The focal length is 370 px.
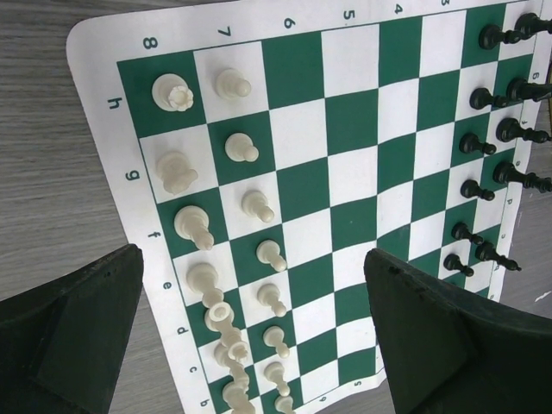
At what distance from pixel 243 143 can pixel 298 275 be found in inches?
4.42

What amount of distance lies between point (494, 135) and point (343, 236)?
15.3 centimetres

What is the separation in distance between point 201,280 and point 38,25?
152 millimetres

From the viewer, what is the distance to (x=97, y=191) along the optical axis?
0.19 metres

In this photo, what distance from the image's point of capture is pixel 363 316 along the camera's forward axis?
0.32 m

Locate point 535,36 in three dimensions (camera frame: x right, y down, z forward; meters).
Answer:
(0.192, -0.126, 0.284)

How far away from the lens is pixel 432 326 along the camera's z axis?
3.65 inches

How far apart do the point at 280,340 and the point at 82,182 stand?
17.6 cm

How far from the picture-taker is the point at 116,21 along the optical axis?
16.2 cm

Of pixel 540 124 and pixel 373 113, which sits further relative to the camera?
pixel 540 124

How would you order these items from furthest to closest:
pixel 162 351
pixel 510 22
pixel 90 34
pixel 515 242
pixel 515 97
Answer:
1. pixel 515 242
2. pixel 515 97
3. pixel 510 22
4. pixel 162 351
5. pixel 90 34

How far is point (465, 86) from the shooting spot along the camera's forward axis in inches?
10.69

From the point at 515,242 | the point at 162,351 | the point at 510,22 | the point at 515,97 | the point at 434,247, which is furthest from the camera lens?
the point at 515,242

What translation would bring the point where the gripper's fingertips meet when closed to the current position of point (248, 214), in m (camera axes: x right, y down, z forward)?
(-0.007, -0.014, 0.077)

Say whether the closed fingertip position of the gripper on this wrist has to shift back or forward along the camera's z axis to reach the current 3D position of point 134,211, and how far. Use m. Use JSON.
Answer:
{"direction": "forward", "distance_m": 0.050}

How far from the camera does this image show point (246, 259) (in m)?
0.24

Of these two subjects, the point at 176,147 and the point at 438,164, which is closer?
the point at 176,147

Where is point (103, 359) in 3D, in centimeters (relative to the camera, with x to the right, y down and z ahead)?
(-5.2, 4.6, 10.8)

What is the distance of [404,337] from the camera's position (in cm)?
10.9

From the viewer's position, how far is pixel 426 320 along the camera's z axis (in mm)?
96

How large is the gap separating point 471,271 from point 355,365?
130 mm

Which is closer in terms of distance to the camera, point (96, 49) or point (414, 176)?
point (96, 49)

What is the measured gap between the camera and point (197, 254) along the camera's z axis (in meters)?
0.23

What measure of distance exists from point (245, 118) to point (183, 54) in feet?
0.15

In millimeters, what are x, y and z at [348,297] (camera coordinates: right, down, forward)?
(58, 72, 301)

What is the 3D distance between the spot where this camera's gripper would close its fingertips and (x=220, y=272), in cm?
9.5

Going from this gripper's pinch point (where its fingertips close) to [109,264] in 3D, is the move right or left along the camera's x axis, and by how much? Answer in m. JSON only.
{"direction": "left", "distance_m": 0.043}
